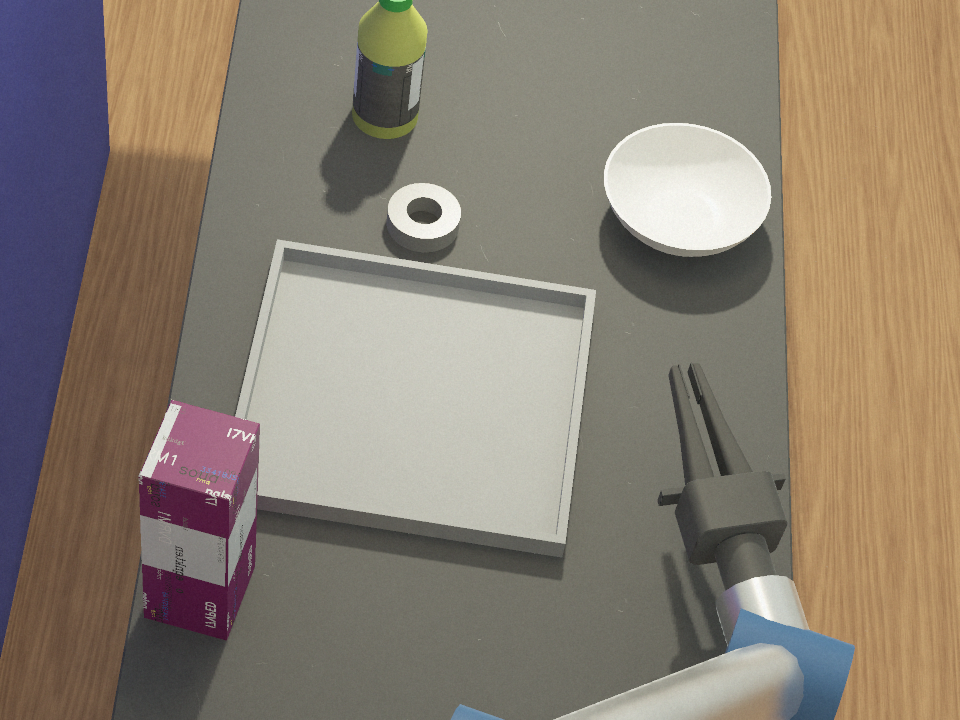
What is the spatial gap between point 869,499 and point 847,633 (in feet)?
0.663

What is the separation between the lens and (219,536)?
1677 millimetres

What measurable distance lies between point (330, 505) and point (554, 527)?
0.185m

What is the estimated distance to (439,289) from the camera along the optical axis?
2.023m

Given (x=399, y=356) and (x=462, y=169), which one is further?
(x=462, y=169)

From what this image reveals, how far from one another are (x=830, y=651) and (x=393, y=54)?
68.7cm

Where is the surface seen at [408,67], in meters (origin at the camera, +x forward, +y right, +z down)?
(2.060, -0.064, -0.262)

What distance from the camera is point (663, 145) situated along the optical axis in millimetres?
2120

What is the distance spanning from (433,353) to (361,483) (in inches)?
5.92

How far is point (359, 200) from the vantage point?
6.825 ft

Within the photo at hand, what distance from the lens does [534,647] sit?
1.816 meters

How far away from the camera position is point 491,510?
1.887m

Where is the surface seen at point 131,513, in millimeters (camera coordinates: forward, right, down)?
(2767, -419, 185)

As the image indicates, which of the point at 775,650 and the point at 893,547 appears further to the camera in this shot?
the point at 893,547

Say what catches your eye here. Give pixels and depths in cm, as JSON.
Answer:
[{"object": "bowl", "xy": [686, 189], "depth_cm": 212.1}]

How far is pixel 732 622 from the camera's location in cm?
172.3

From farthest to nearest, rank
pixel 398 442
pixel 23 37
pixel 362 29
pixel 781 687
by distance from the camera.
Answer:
pixel 23 37 → pixel 362 29 → pixel 398 442 → pixel 781 687

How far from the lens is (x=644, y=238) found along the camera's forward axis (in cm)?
203.2
